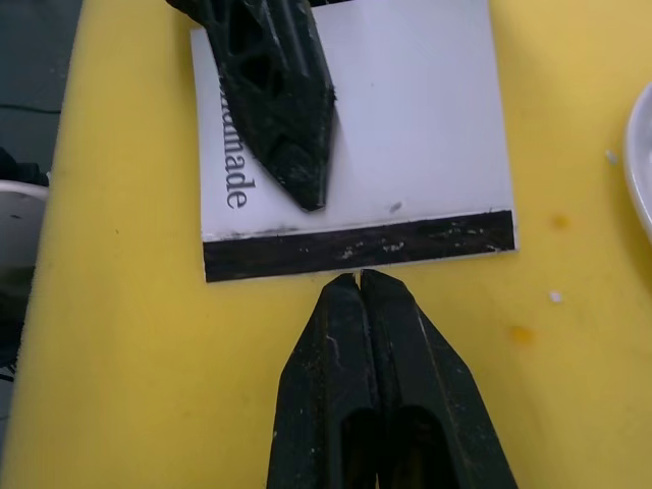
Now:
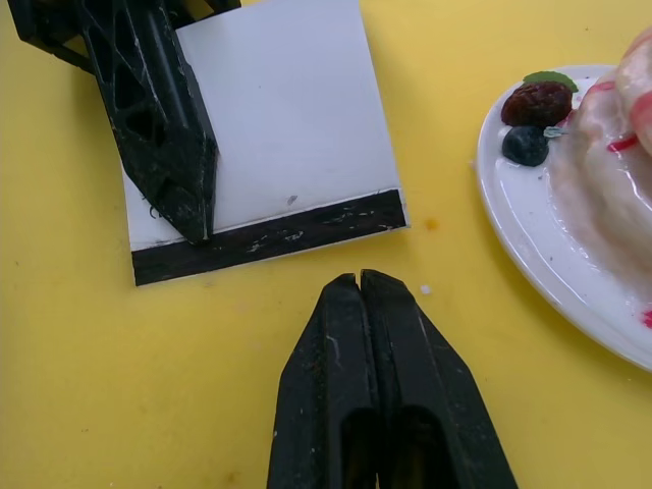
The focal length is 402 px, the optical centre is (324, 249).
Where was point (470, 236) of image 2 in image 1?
[606, 240]
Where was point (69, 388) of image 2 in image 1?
[168, 366]
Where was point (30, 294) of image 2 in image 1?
[128, 263]
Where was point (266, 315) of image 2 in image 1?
hidden
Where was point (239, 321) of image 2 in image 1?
hidden
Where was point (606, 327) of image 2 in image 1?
out of view
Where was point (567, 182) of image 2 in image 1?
out of view
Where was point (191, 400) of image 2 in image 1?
hidden
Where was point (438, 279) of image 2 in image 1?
[570, 286]
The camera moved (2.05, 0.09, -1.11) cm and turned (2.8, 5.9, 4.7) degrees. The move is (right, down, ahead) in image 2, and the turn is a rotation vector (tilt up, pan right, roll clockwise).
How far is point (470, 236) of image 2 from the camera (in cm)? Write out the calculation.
Match in image 1: (606, 240)
Lens distortion: small
Without the rotation = (606, 240) rotated by (-2.8, -5.9, -4.7) degrees = (547, 240)
Disparity in x = 547 − 470 = 77 px
Pixels from centre = 547 − 324 = 223 px
Depth = (focal length × move right − pixels from centre × move ahead) / disparity = (402 × 2.05 − 223 × (-1.11)) / 77 = (824.1 − (-247.53)) / 77 = 1071.63 / 77 = 13.9 cm
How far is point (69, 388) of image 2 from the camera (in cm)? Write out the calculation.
Match in image 1: (168, 366)
Lens distortion: small
Without the rotation = (168, 366) rotated by (-2.8, -5.9, -4.7) degrees = (127, 409)
Disparity in x = 127 − 69 = 58 px
Pixels from centre = 127 − 324 = -197 px
Depth = (focal length × move right − pixels from centre × move ahead) / disparity = (402 × 2.05 − (-197) × (-1.11)) / 58 = (824.1 − 218.67) / 58 = 605.43 / 58 = 10.4 cm
